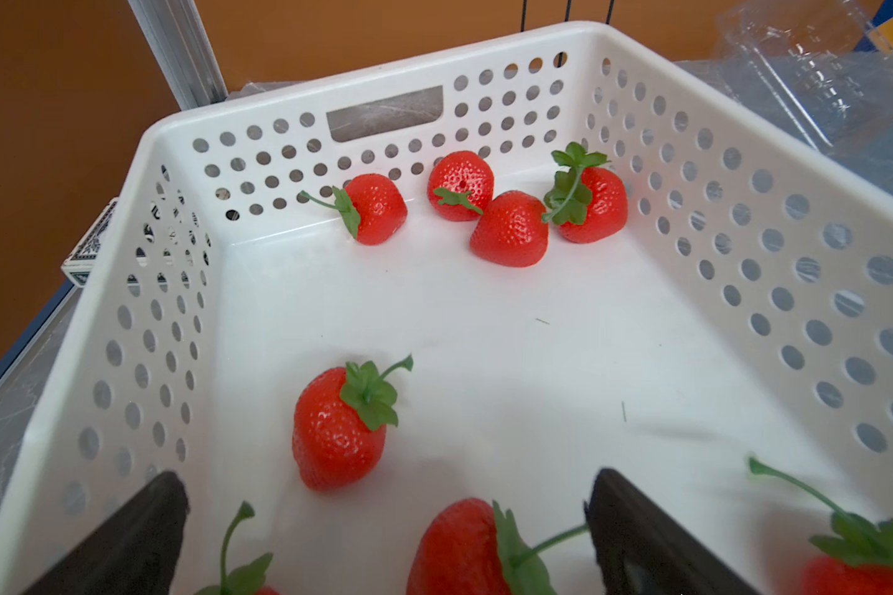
fingertips to the white perforated basket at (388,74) (cm) = 0.2 left; 6.8 up; 19.0 forward
TCP to the strawberries along tool axis (cm) = 14.6
TCP lateral offset to the strawberries (cm) = 6.4 right
